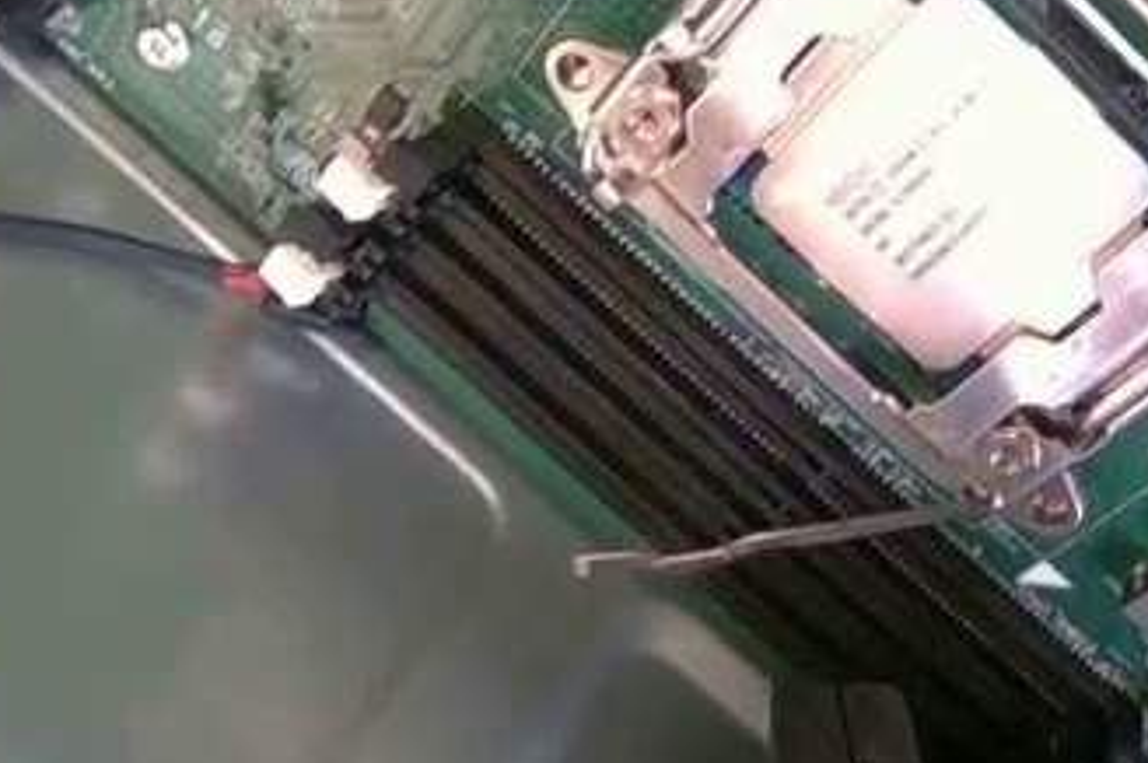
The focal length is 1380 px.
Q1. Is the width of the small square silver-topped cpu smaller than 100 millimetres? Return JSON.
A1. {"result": true}

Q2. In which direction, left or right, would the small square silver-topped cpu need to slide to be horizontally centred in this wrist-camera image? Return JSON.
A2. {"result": "left"}

